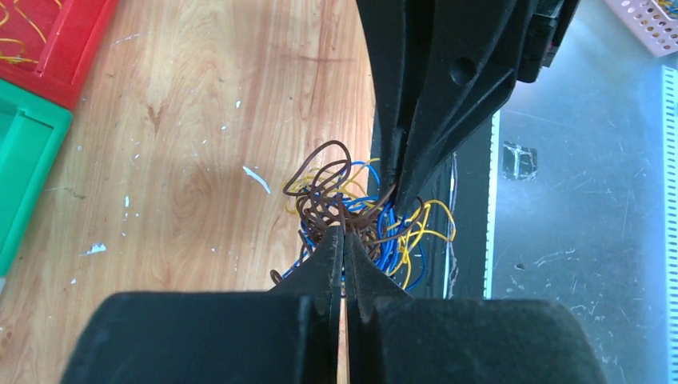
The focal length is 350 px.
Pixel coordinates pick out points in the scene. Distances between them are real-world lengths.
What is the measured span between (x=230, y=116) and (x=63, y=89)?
120 mm

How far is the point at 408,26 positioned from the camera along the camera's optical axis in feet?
0.36

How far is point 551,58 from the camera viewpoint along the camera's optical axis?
145 mm

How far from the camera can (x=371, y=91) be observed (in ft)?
1.21

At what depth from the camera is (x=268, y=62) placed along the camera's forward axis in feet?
1.09

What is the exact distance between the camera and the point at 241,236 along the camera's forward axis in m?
0.31

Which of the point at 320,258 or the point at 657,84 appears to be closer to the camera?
the point at 320,258

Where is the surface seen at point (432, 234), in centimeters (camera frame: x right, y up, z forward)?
(9.5, -4.3, 37.8)

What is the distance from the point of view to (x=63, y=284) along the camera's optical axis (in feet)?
0.85

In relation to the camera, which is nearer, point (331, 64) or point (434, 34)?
point (434, 34)

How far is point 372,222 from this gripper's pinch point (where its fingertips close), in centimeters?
2.2

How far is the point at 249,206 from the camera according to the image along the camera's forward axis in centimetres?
31.4

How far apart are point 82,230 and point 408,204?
0.849ft

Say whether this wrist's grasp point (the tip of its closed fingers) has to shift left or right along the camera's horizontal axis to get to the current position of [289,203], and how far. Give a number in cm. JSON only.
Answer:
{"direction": "left", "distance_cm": 5.2}

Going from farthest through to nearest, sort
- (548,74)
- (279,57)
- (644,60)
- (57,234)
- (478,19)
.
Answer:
(644,60)
(548,74)
(279,57)
(57,234)
(478,19)

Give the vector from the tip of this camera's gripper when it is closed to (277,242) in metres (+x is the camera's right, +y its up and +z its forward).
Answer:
(-0.062, -0.025, 0.171)

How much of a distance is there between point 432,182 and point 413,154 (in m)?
0.25

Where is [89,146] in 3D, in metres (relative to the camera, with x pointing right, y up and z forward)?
(-0.205, 0.040, 0.274)

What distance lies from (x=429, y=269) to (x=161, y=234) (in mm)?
265

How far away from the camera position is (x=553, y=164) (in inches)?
17.78

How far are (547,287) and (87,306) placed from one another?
1.581 feet

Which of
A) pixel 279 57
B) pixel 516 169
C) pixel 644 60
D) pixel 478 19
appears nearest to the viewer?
pixel 478 19

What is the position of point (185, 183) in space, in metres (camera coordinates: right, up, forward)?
(-0.137, 0.010, 0.297)

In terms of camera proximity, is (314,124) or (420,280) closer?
(314,124)

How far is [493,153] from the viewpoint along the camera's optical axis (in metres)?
0.42

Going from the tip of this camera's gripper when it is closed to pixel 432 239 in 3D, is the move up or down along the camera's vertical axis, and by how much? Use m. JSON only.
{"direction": "down", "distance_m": 0.030}

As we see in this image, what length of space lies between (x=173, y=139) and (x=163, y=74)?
0.189ft
